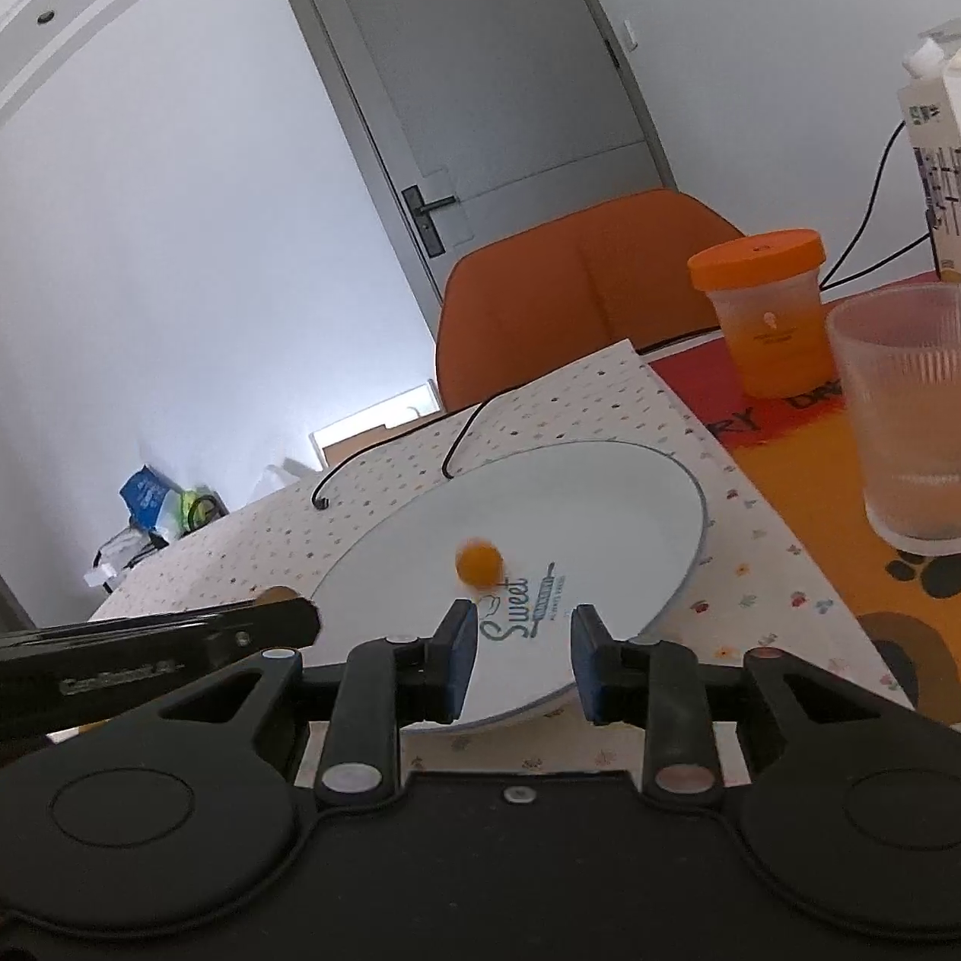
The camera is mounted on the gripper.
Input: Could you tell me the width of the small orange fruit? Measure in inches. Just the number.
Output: 1.0
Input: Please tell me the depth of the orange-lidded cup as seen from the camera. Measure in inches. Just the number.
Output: 12.9
